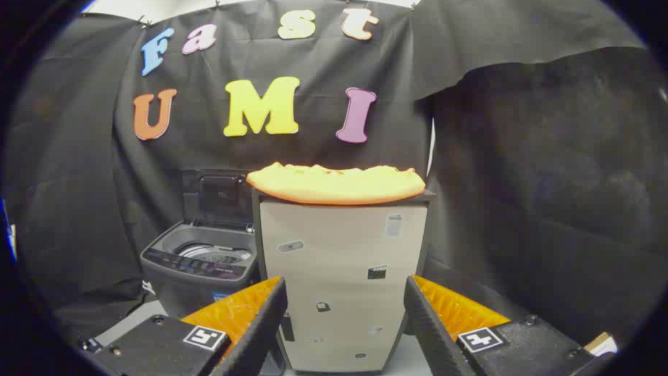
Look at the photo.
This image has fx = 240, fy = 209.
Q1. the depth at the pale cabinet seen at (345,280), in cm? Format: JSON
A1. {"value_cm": 53.9}

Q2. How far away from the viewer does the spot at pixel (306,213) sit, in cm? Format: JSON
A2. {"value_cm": 48.0}

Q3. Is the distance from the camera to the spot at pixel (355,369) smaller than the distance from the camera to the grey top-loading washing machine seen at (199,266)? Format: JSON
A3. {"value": false}

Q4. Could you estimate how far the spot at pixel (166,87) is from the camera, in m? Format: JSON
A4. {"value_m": 0.933}

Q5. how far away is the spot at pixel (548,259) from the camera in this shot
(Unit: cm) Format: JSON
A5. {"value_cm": 39.1}

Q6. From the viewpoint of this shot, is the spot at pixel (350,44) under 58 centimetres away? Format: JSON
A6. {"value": false}

